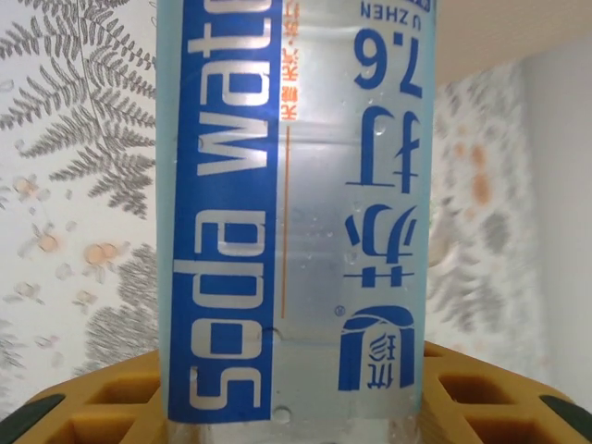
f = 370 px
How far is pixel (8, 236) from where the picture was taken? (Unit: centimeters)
It's 19.1 centimeters away.

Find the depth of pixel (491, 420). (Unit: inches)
The depth is 2.3 inches.

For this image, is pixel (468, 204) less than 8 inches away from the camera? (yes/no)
no

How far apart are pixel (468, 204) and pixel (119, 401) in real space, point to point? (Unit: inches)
That's roughly 16.8 inches.

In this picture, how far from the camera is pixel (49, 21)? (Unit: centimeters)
The camera is 20.9 centimeters from pixel (49, 21).

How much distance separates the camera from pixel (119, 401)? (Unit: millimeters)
About 72 millimeters from the camera.

